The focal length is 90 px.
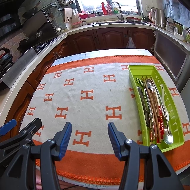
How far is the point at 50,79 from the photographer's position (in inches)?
17.34

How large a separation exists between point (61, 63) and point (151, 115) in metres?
0.561

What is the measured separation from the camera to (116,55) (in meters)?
0.468

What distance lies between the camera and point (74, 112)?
28.5 centimetres

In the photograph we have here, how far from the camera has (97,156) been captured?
0.616 ft

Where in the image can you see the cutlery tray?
[177, 125]

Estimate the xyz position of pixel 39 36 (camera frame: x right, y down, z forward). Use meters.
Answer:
(-0.520, -0.585, 0.607)

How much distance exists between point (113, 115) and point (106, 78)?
16.5 cm

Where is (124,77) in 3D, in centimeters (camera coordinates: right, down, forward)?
(12.0, -7.3, 34.2)

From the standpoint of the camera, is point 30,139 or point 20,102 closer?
point 30,139

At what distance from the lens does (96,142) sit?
0.702 ft

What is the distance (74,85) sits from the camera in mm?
366

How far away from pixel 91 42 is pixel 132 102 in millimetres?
999

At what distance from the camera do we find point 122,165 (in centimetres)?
16.0

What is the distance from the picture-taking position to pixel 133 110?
9.90 inches

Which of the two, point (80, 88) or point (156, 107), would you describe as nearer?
point (156, 107)

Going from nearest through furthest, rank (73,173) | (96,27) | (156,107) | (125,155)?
(125,155) → (73,173) → (156,107) → (96,27)

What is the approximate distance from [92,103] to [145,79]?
0.746 feet

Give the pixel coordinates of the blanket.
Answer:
(89, 95)

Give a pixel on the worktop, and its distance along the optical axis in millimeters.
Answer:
(104, 52), 515 millimeters
